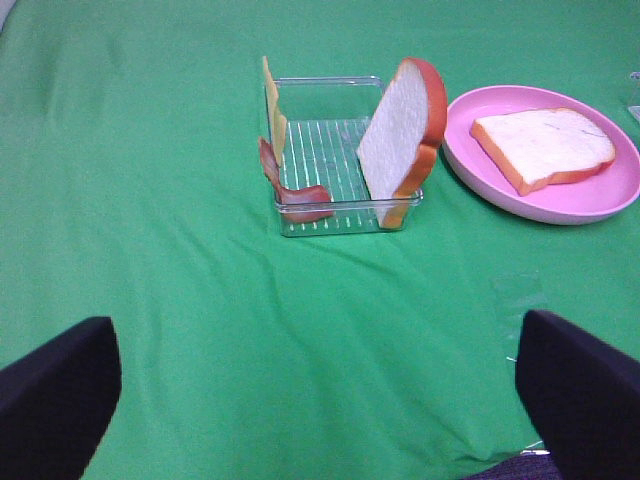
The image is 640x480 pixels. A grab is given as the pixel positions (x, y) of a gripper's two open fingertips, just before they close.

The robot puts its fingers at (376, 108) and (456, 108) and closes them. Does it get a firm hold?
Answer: Yes

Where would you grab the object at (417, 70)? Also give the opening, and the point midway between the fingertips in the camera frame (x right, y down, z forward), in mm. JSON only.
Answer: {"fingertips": [[335, 239], [336, 183]], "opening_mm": 72, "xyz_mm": [17, -8, 466]}

